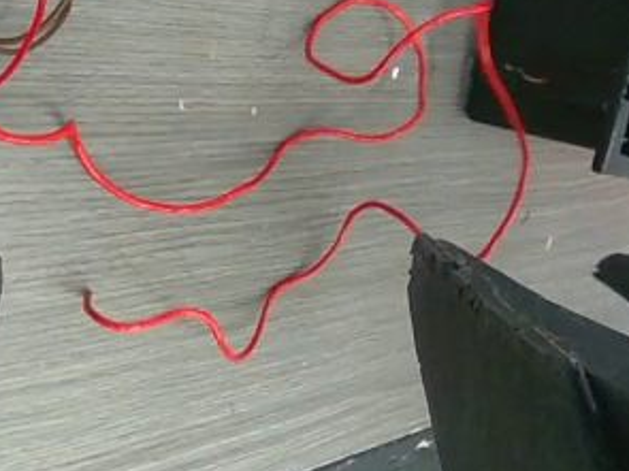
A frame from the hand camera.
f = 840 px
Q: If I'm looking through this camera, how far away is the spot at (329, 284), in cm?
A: 37.9 cm.
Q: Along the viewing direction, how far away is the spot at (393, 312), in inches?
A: 16.5 in.
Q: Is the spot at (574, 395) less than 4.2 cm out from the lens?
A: No.
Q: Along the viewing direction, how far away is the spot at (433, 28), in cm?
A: 37.6 cm.
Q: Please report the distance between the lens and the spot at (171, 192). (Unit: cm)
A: 30.1 cm.
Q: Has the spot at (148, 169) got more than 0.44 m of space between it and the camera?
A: No.
